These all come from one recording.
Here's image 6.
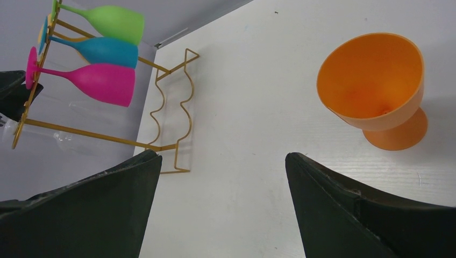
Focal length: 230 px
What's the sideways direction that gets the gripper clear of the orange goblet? left
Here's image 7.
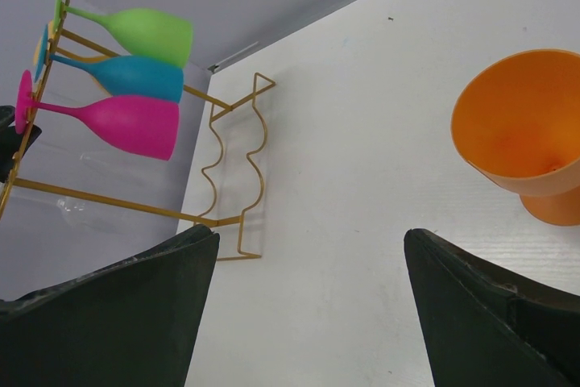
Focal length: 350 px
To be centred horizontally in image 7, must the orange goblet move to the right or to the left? left
